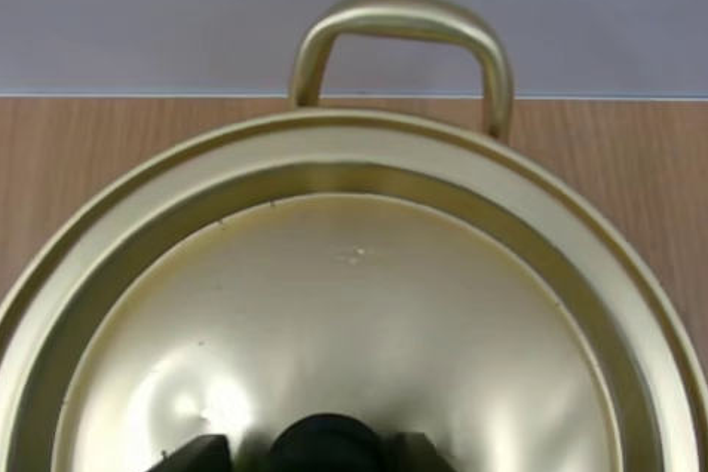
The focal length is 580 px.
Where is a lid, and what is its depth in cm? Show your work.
Position in the image: (383, 269)
Endpoints: (28, 268), (678, 319)
Apparent size = sqrt((678 - 28)^2 + (319 - 268)^2) = 652 px
Real size ≈ 14.9 cm
Depth = focal length * real size / apparent size = 580 * 14.9 / 652 = 13.3 cm
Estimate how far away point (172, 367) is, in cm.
13.4
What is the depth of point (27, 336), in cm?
13.1
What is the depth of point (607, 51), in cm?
18.9
